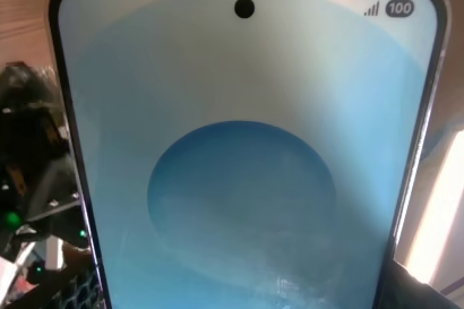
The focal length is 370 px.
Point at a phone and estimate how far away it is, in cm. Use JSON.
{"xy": [247, 79], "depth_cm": 7.0}
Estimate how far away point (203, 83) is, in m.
0.070
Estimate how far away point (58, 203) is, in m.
0.342
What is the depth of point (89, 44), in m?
0.067
